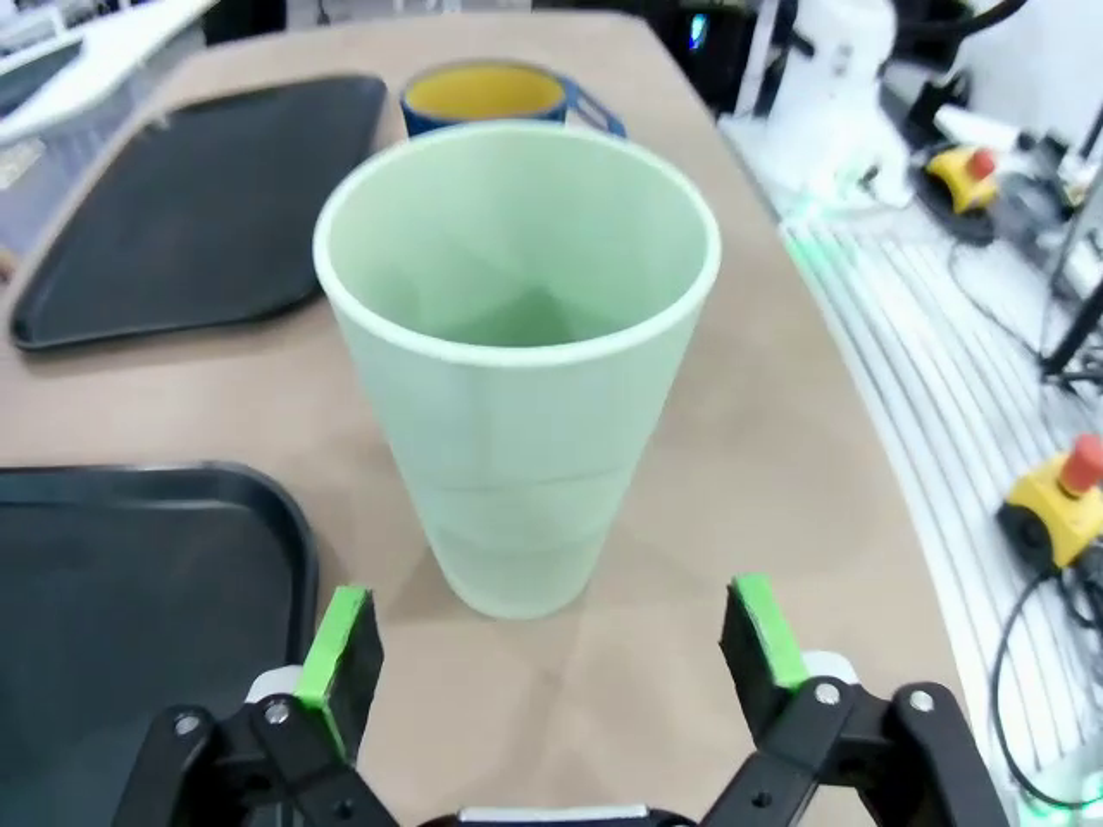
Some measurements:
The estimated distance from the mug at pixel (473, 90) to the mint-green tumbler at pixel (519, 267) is 15.7cm.
